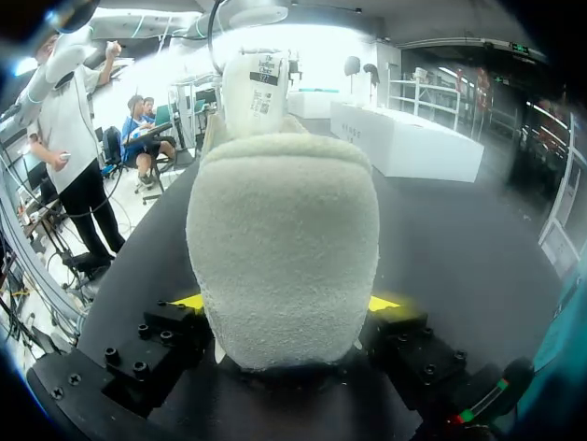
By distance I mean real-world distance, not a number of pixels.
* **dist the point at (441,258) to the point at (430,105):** 4027 millimeters.
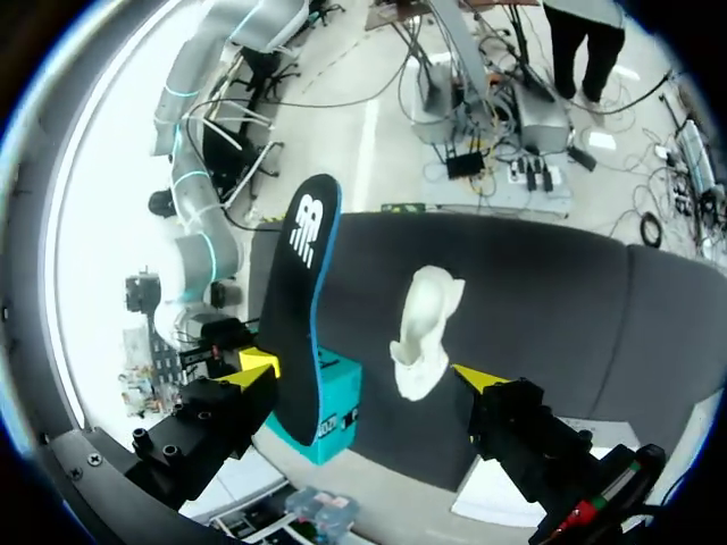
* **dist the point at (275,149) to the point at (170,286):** 2405 millimeters.
